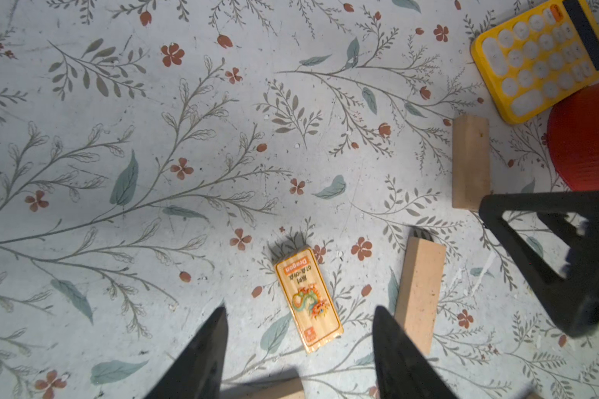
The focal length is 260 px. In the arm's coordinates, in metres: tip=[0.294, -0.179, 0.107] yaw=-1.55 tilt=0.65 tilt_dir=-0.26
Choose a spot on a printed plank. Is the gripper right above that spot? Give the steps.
Printed plank: pixel (307, 300)
Where the gripper would land: (269, 272)
Error right in the picture ≈ 0.025 m
Error up in the picture ≈ -0.016 m
Picture right, in the arm's axes = (cos(yaw), sin(yaw)) = (cos(-1.55), sin(-1.55)) = (0.021, -1.000)
Picture up, in the arm's axes = (-sin(yaw), cos(yaw)) = (1.000, 0.021)
Move = error right · picture right + error up · picture up = 0.025 · (0.021, -1.000) + (-0.016) · (1.000, 0.021) = (-0.015, -0.025) m
Goal = tip + move = (0.294, -0.179) + (-0.015, -0.025) = (0.279, -0.204) m
Distance to move = √((-0.015)² + (-0.025)²) = 0.029 m
Lined up (within 0.02 m)? 0.029 ≥ 0.02, so no
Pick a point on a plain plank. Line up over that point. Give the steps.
Plain plank: pixel (418, 294)
Where the gripper would land: (269, 272)
Error right in the picture ≈ 0.109 m
Error up in the picture ≈ -0.016 m
Picture right, in the arm's axes = (cos(yaw), sin(yaw)) = (cos(-1.55), sin(-1.55)) = (0.021, -1.000)
Picture up, in the arm's axes = (-sin(yaw), cos(yaw)) = (1.000, 0.021)
Move = error right · picture right + error up · picture up = 0.109 · (0.021, -1.000) + (-0.016) · (1.000, 0.021) = (-0.014, -0.109) m
Goal = tip + move = (0.294, -0.179) + (-0.014, -0.109) = (0.280, -0.288) m
Distance to move = √((-0.014)² + (-0.109)²) = 0.110 m
Lined up to begin with (within 0.02 m)? 0.110 ≥ 0.02, so no
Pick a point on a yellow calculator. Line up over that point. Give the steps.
Yellow calculator: pixel (541, 56)
Where the gripper would land: (269, 272)
Error right in the picture ≈ 0.254 m
Error up in the picture ≈ 0.177 m
Picture right, in the arm's axes = (cos(yaw), sin(yaw)) = (cos(-1.55), sin(-1.55)) = (0.021, -1.000)
Picture up, in the arm's axes = (-sin(yaw), cos(yaw)) = (1.000, 0.021)
Move = error right · picture right + error up · picture up = 0.254 · (0.021, -1.000) + 0.177 · (1.000, 0.021) = (0.182, -0.250) m
Goal = tip + move = (0.294, -0.179) + (0.182, -0.250) = (0.476, -0.429) m
Distance to move = √(0.182² + (-0.250)²) = 0.309 m
Lined up to begin with (within 0.02 m)? 0.309 ≥ 0.02, so no
